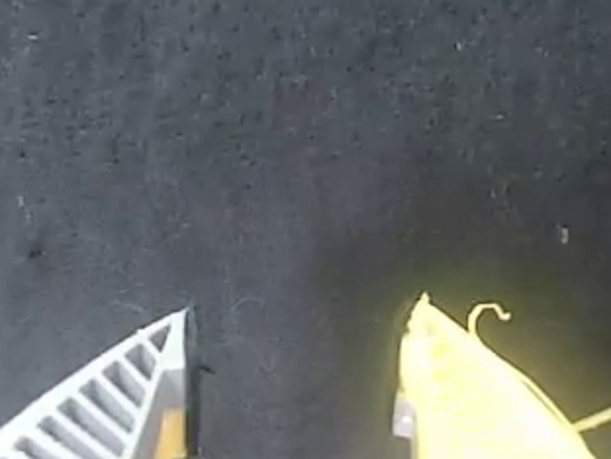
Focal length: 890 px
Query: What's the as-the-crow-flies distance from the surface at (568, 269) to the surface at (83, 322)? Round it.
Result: Roughly 3in.
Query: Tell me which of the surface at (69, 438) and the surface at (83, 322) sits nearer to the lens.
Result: The surface at (69, 438).
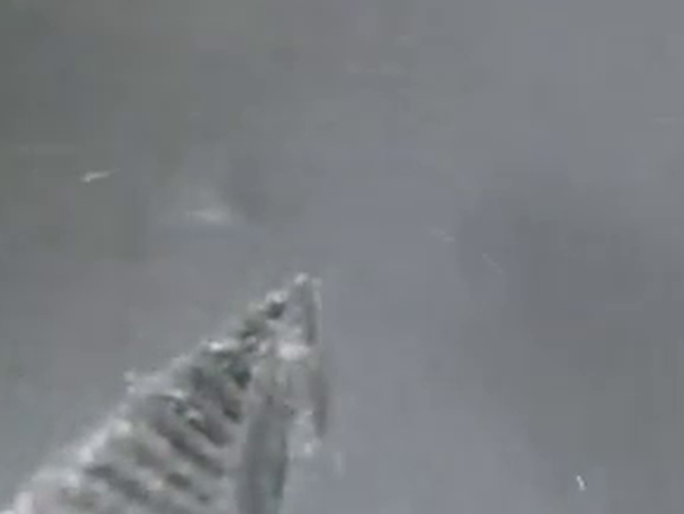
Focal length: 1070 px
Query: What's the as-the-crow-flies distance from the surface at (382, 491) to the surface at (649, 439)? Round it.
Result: Roughly 2in.
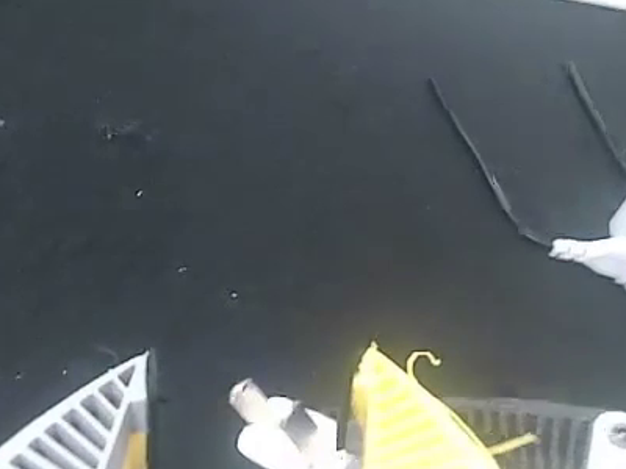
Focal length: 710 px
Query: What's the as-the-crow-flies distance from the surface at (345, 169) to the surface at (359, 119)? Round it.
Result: Roughly 2in.
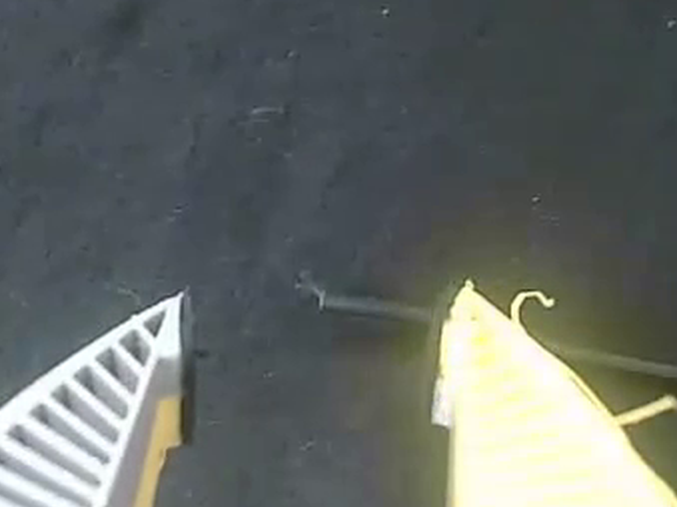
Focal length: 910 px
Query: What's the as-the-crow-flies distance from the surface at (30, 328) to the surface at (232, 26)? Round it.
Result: Roughly 3in.
